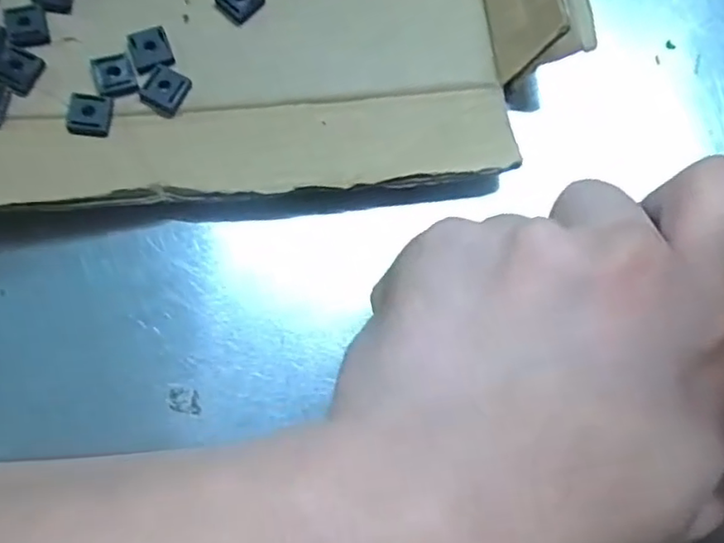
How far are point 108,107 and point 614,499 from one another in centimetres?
18.4

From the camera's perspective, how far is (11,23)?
0.648ft

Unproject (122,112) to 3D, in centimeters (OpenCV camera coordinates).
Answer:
(-8.1, -5.4, 20.1)

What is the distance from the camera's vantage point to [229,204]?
191mm

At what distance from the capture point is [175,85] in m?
0.20

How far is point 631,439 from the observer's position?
13.0 cm

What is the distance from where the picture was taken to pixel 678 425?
13.3cm

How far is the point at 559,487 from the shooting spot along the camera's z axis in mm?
126

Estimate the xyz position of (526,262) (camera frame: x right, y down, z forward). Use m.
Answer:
(0.035, -0.002, 0.132)

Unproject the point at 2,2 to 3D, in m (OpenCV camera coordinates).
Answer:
(-0.122, -0.091, 0.199)

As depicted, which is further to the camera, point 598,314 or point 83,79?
point 83,79

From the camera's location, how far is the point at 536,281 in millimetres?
131

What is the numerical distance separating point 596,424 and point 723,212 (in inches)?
2.48

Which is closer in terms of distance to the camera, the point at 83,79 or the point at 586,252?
the point at 586,252

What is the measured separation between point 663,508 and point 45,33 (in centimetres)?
22.7

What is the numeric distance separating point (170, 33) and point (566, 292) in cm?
15.9

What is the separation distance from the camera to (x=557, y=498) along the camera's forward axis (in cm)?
12.6

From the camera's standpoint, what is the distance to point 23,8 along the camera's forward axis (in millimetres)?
198

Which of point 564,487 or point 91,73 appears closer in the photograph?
point 564,487
